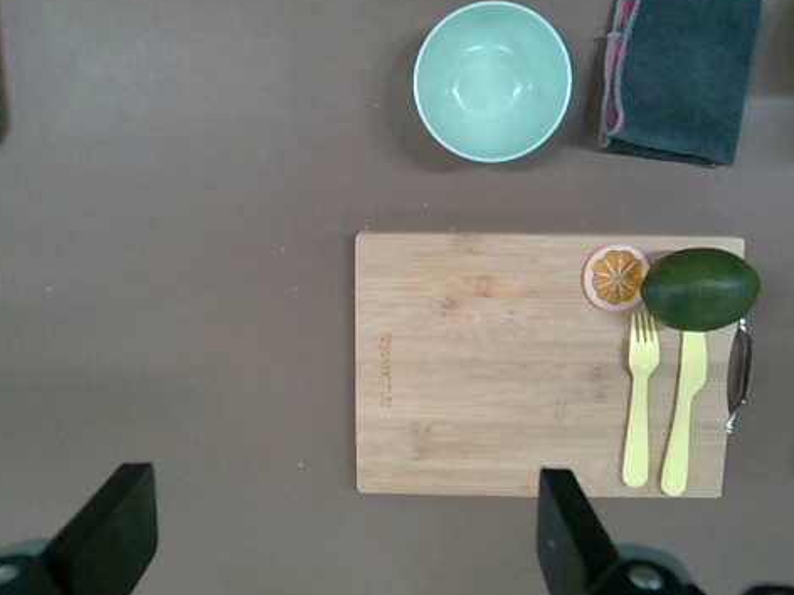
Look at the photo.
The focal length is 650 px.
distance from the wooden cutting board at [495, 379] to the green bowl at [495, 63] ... 11 inches
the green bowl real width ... 5 inches
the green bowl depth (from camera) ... 21 inches
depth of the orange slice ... 22 inches
